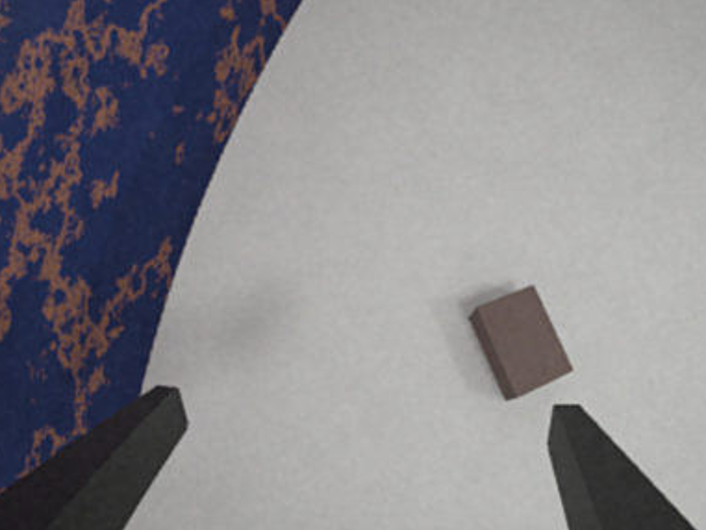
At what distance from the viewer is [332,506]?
1.005 feet

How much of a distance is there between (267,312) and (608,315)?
272 mm

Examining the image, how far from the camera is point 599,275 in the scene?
35.6 cm

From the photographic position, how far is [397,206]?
1.258ft

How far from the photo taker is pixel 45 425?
51.4 cm

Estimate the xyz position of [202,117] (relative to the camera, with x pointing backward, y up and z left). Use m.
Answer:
(-0.808, 0.262, 0.278)

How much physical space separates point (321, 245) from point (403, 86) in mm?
177

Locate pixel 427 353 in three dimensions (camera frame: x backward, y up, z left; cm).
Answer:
(-34.2, -6.5, -5.4)

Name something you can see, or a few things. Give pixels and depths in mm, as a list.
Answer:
- block (519, 343): 309 mm

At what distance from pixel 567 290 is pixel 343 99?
0.26 metres

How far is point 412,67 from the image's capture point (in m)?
0.44

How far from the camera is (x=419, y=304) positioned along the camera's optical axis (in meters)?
0.35

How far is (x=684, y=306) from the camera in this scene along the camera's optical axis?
1.123ft

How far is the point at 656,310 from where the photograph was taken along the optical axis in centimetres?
34.3
